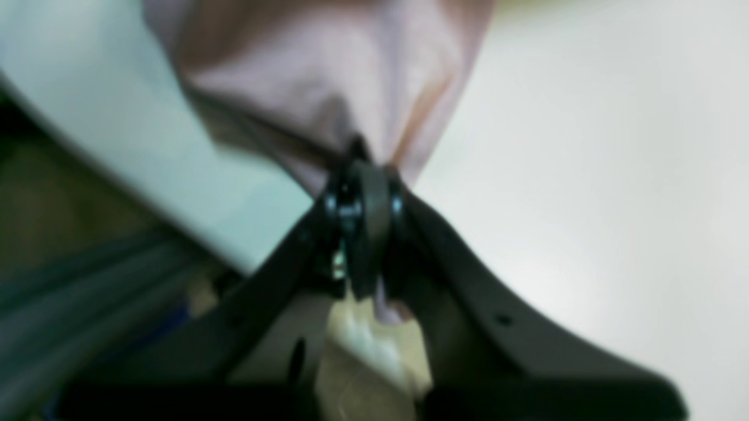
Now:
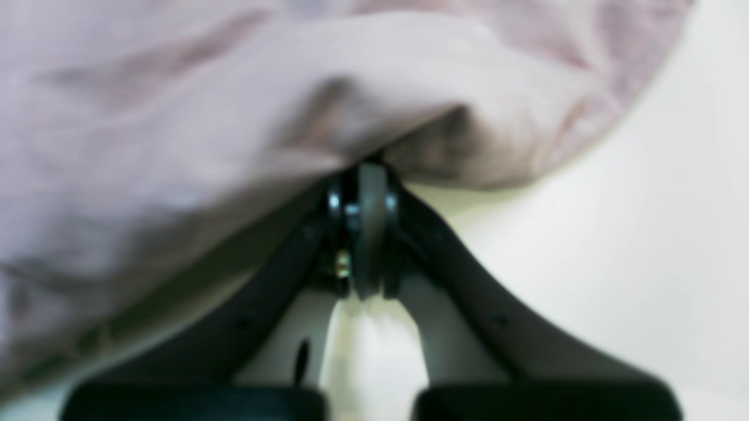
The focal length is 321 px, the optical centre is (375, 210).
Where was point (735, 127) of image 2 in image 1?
out of view
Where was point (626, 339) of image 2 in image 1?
out of view
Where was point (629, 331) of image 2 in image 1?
out of view
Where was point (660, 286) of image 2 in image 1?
out of view
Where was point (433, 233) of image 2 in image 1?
on the gripper
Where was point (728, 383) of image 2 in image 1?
out of view
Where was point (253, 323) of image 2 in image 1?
on the gripper
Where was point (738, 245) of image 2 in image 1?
out of view
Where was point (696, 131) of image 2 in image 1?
out of view
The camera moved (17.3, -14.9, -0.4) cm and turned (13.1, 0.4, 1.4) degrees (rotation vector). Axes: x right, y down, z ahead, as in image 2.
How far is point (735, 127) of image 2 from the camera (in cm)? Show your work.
In image 1: out of view, so can't triangulate
Depth by eye ≈ 13.6 cm
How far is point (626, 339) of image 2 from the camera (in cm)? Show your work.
In image 1: out of view, so can't triangulate
Depth by eye ≈ 13.9 cm
